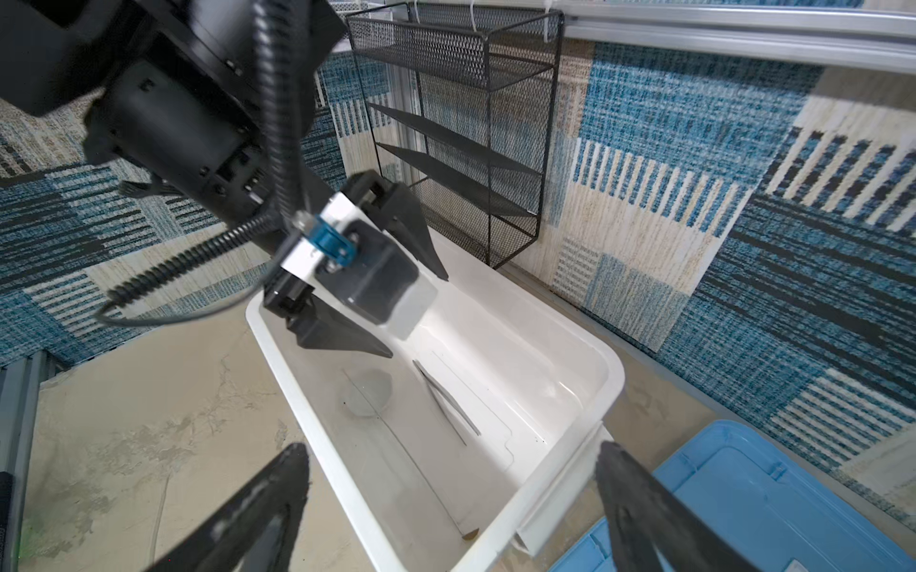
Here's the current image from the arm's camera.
Under 0.3 m from my fingertips to the blue lid at (755, 497)? Write 1 for yes and 0 for no.
=> 0
